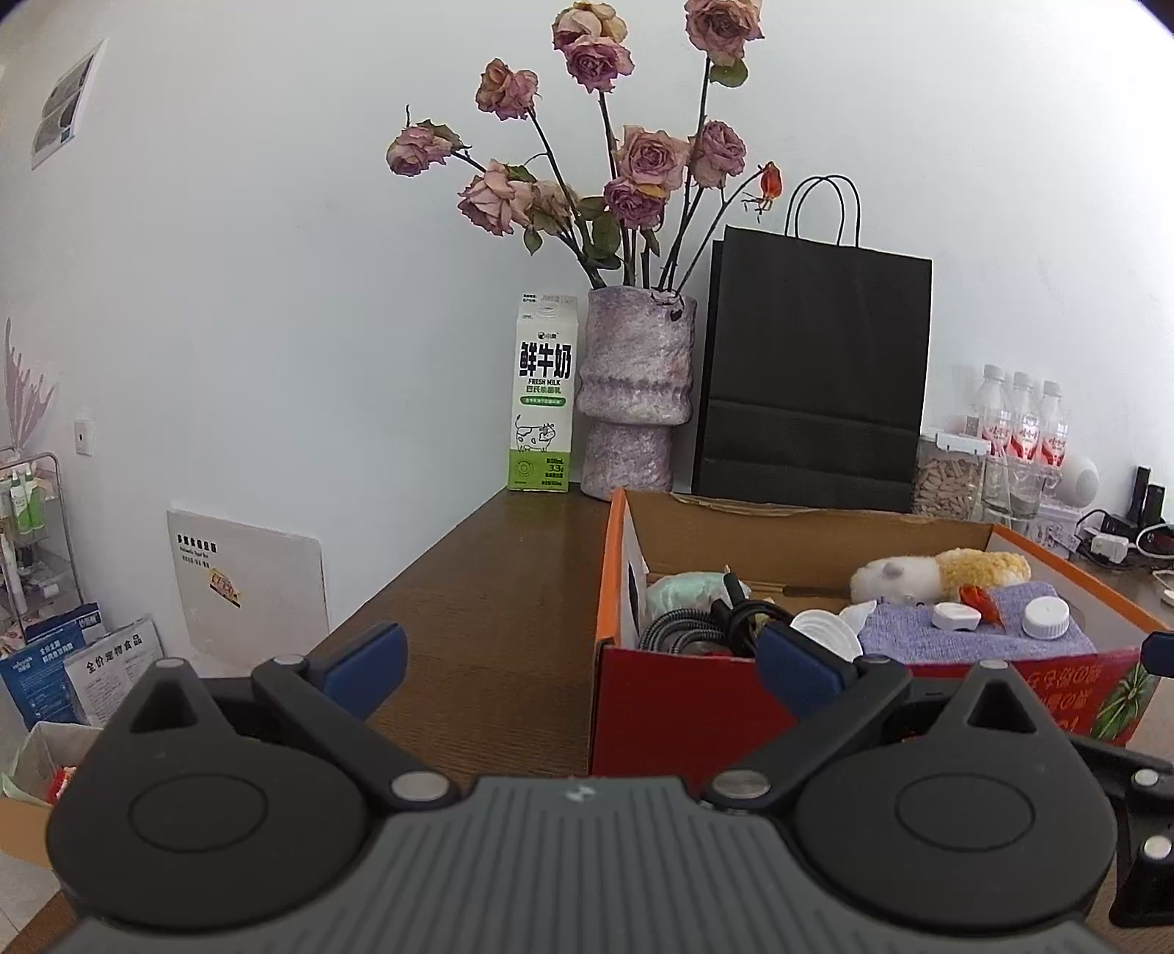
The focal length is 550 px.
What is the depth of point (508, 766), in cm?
20.9
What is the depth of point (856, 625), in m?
0.245
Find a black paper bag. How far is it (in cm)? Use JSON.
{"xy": [811, 382], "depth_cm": 56.0}
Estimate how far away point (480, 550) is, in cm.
45.6
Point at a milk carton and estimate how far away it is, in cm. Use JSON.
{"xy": [541, 397], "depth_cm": 62.5}
